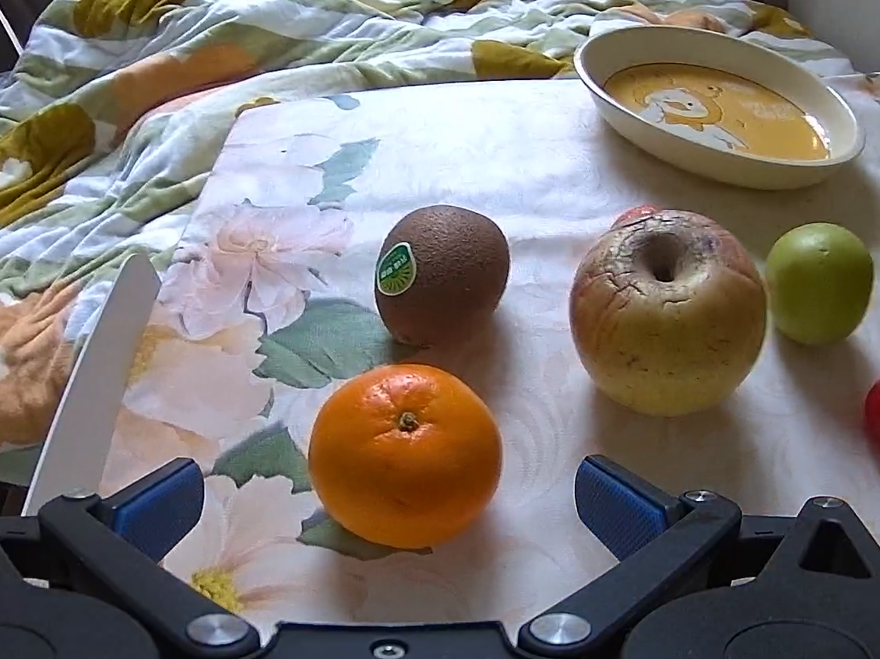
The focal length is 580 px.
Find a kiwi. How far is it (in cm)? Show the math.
Pixel: (442, 266)
Edge pixels: (427, 346), (455, 206)
Span in the image = sqrt((455 - 427)^2 + (346 - 206)^2) = 143 px
Physical span ≈ 5.5 cm
Depth = focal length * physical span / span in the image = 580 * 5.5 / 143 = 22.3 cm
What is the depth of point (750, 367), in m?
0.163
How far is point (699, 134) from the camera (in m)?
0.301
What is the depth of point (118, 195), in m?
0.696
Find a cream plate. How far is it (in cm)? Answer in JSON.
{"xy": [758, 122], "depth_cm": 30.8}
